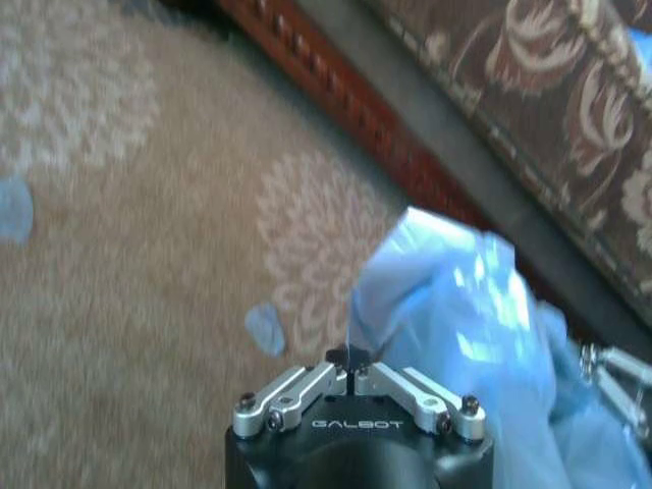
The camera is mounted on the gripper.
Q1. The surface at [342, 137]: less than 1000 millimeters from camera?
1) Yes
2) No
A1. 1

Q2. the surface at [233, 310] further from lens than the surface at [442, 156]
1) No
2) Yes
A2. 1

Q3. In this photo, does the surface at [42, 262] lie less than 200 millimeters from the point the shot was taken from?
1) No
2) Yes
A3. 1

